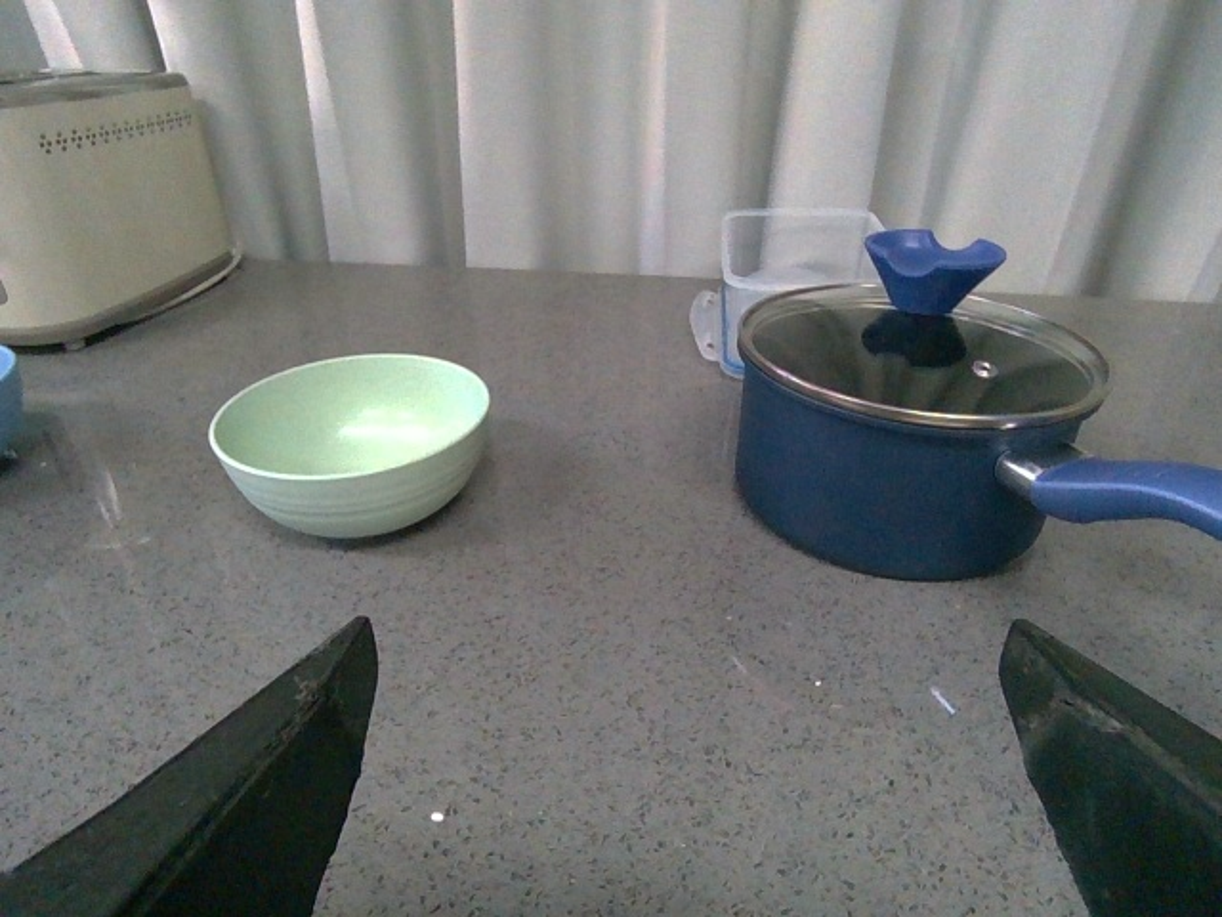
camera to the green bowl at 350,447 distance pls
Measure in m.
0.439 m
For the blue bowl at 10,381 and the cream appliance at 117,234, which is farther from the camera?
the cream appliance
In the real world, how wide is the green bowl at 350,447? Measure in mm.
118 mm
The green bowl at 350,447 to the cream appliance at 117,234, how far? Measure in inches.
14.4 in
